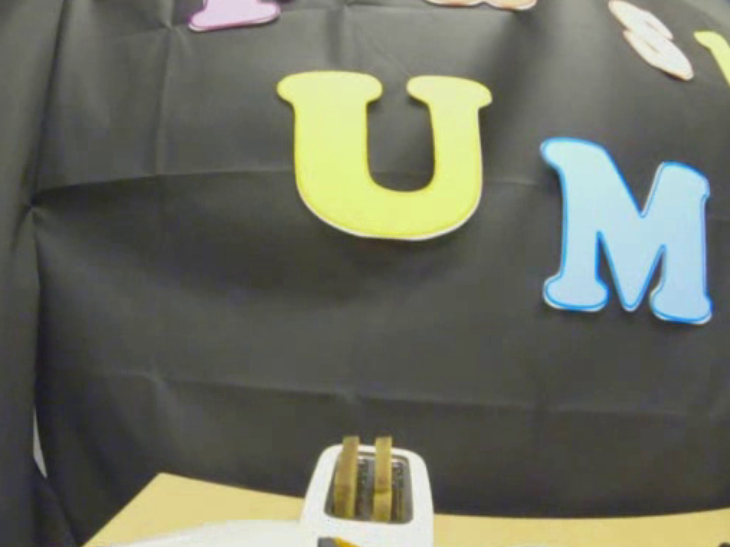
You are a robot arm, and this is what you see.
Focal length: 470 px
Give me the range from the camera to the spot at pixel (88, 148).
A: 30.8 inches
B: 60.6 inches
A

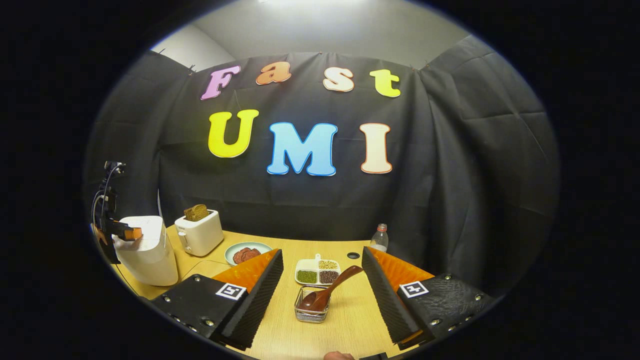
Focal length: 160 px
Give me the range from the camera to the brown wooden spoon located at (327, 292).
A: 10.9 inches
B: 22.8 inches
A

